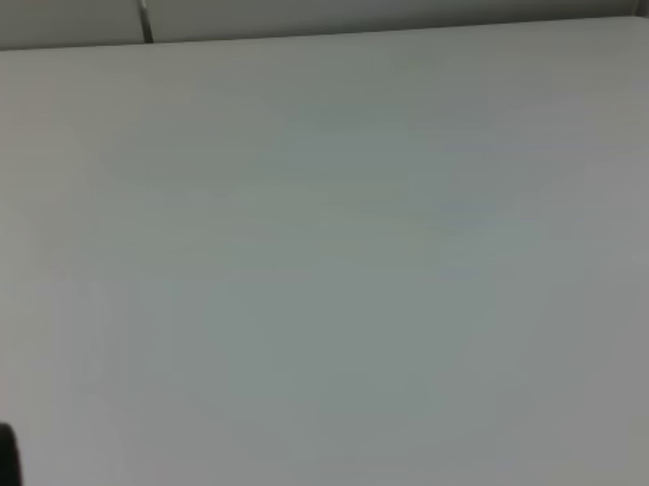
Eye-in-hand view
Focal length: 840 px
pixel [273, 163] z-depth: 552 millimetres
camera depth of pixel [259, 96]: 602 millimetres
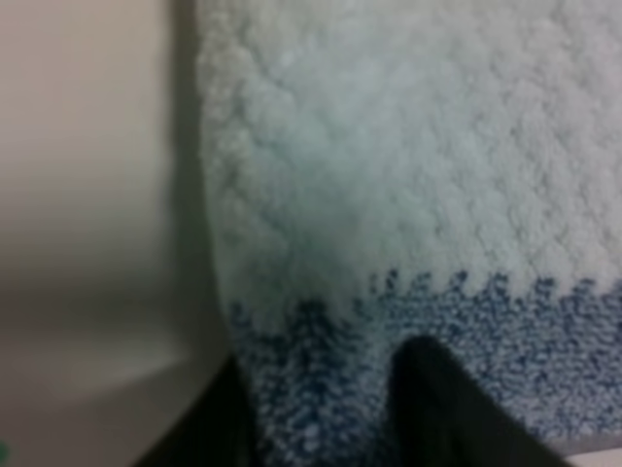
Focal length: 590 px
pixel [183, 448] z-depth: 82 millimetres
camera depth of pixel [257, 369]: 86 millimetres
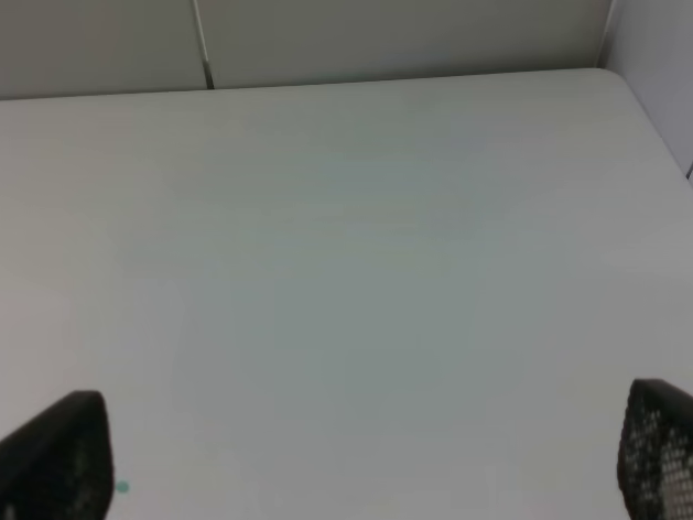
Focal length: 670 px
pixel [282, 300] z-depth: 470 millimetres
camera depth of pixel [456, 468]: 385 millimetres
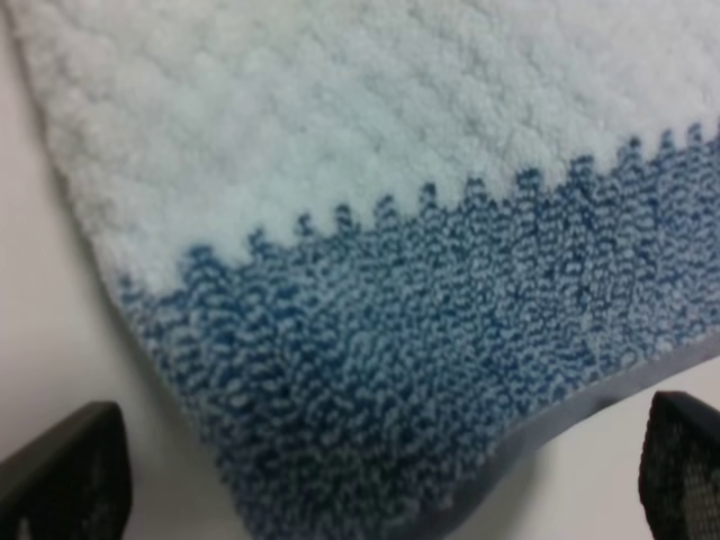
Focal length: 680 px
pixel [441, 16] z-depth: 99 millimetres
camera depth of pixel [59, 54]: 84 millimetres
